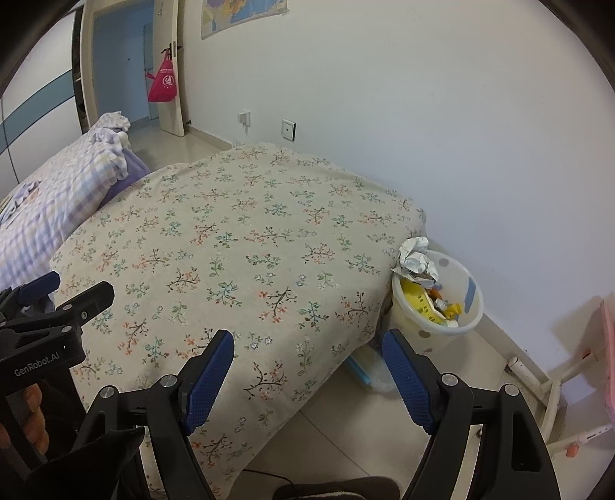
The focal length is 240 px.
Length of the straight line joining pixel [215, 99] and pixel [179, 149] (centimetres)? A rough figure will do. approx 57 centimetres
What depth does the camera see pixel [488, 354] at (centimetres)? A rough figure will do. About 58 centimetres from the camera.
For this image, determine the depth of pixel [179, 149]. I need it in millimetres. 1552 millimetres.
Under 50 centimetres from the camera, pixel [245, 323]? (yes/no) Yes.
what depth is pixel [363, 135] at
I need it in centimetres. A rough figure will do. About 67 centimetres.
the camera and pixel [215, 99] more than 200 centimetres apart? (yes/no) No.
